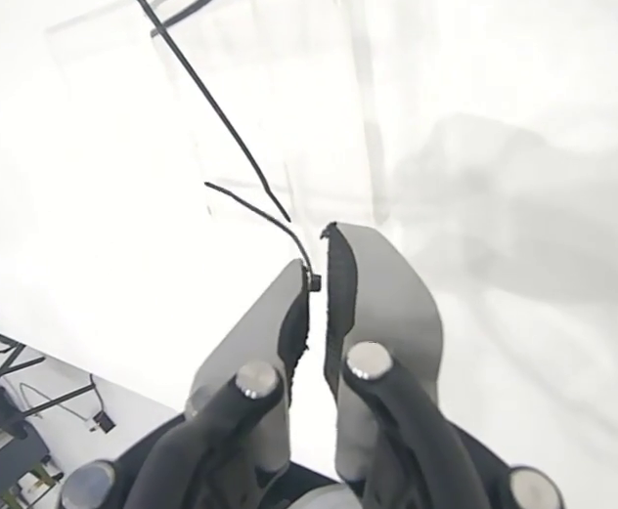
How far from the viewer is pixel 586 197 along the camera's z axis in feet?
0.39

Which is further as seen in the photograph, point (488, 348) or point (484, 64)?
point (488, 348)

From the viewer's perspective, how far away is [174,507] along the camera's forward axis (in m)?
0.07

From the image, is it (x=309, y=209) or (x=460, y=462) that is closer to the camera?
(x=460, y=462)

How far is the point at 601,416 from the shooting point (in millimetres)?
145

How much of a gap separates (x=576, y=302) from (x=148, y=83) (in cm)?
19.5

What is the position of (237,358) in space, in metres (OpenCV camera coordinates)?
(-0.015, 0.022, 0.094)

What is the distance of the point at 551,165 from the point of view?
0.391 feet

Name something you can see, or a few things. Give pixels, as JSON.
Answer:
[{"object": "zip tie", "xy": [263, 211]}]

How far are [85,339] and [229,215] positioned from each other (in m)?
0.27

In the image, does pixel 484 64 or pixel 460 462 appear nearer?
pixel 460 462

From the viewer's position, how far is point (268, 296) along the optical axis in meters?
0.11

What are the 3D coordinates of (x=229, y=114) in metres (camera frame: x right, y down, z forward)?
(-0.032, -0.057, 0.182)

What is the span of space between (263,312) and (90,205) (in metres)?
0.23

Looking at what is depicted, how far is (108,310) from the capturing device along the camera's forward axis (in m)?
0.35

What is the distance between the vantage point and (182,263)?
25.8 cm

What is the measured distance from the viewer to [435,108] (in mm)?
132

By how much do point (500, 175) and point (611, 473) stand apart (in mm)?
121
